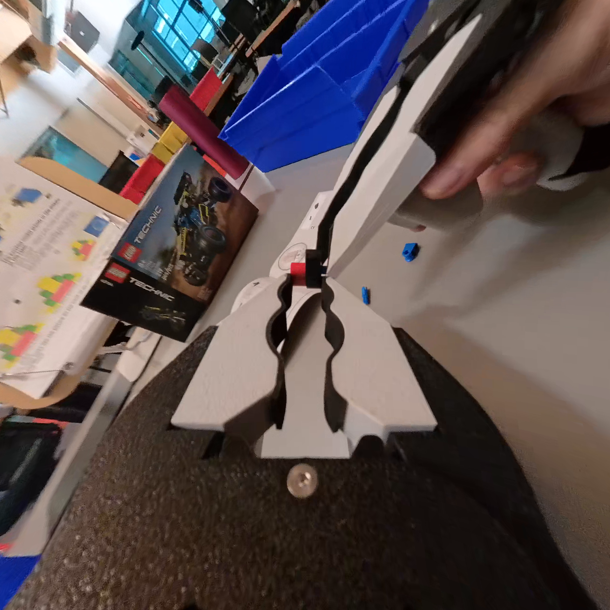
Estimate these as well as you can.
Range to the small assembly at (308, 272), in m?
0.130m, roughly.

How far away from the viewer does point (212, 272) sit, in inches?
Its depth is about 15.9in.

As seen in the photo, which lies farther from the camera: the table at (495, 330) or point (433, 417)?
the table at (495, 330)

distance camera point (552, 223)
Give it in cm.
Looks like 15.6cm.

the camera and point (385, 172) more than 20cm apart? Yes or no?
no

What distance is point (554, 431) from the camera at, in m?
Estimated at 0.117m.

